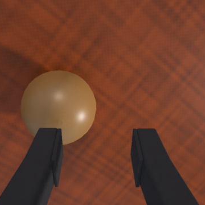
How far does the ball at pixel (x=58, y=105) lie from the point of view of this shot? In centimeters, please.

12.5

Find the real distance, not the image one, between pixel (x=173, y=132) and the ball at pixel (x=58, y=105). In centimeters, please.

10.4

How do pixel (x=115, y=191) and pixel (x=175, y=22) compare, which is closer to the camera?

pixel (x=175, y=22)

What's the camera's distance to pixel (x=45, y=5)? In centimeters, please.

14.7

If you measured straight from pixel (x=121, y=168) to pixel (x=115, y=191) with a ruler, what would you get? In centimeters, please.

2.1

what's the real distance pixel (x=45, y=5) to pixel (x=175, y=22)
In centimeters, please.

8.2

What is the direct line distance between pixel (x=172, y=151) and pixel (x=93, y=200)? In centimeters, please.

7.3

